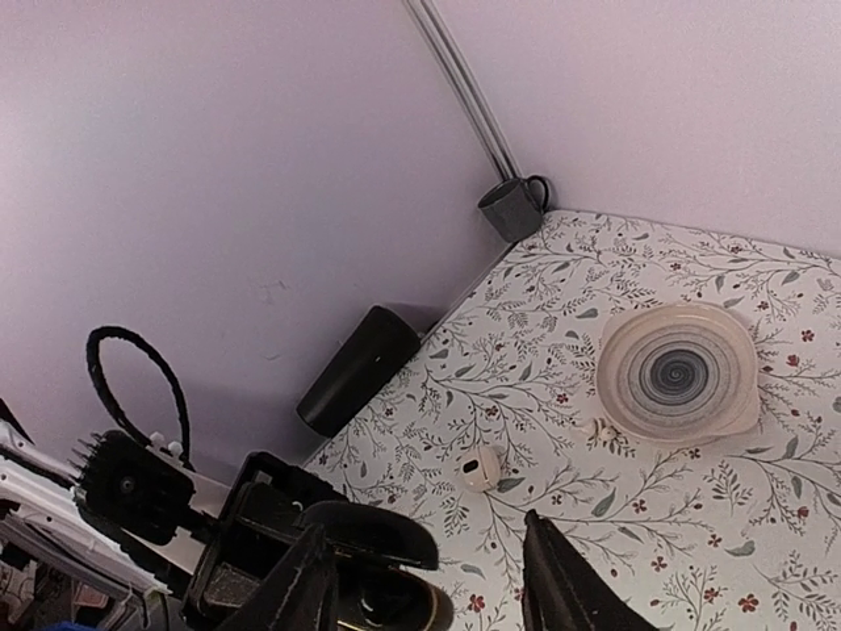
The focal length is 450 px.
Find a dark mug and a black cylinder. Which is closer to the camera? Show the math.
Dark mug: pixel (513, 209), depth: about 74.7 cm
Black cylinder: pixel (384, 342), depth: about 66.2 cm
Comparison: 66.2 < 74.7
Closer to the camera: black cylinder
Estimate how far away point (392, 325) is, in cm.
66.6
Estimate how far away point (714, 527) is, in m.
0.31
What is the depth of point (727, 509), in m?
0.31
